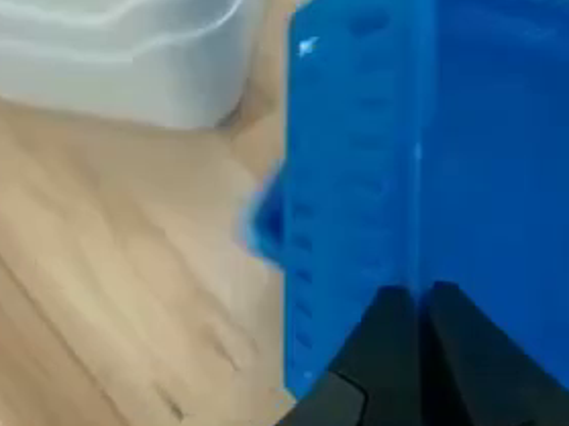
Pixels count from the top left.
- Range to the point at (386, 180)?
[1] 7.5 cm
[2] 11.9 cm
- 2
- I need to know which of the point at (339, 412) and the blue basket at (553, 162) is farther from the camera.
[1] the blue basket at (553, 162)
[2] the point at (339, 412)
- 1
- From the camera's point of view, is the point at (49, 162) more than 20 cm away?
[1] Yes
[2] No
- 1
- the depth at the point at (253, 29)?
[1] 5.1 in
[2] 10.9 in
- 2
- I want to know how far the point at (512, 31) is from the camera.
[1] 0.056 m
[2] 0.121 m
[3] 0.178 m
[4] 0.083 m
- 3
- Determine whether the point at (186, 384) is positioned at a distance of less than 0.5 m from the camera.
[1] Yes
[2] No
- 1
